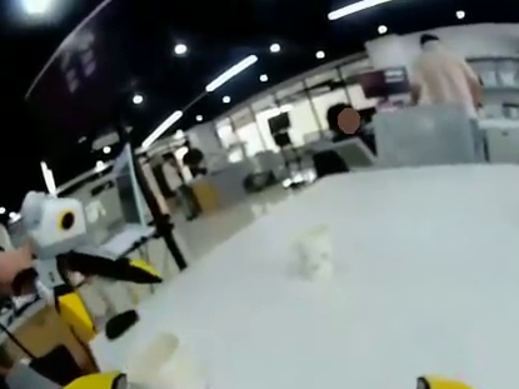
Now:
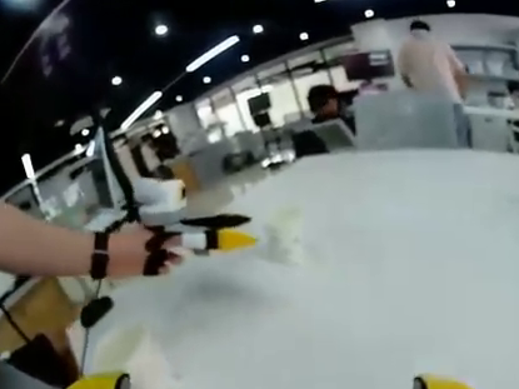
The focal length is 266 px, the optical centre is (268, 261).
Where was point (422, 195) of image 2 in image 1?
[442, 210]
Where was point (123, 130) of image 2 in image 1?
[144, 149]
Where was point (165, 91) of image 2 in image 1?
[186, 111]
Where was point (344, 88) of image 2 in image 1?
[362, 106]
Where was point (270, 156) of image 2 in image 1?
[291, 176]
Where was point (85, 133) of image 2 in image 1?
[107, 150]
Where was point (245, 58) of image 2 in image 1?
[264, 77]
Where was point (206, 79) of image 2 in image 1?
[226, 99]
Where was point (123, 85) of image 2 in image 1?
[143, 104]
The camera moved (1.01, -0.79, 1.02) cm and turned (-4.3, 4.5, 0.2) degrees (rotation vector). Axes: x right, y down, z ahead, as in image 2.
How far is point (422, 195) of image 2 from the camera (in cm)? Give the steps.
Same point in image 1: (442, 210)
Lens distortion: too large to triangulate
Depth by eye: about 53.2 cm
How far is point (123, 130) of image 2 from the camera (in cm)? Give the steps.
Same point in image 1: (144, 149)
Lens distortion: too large to triangulate
Depth by eye: about 473.4 cm
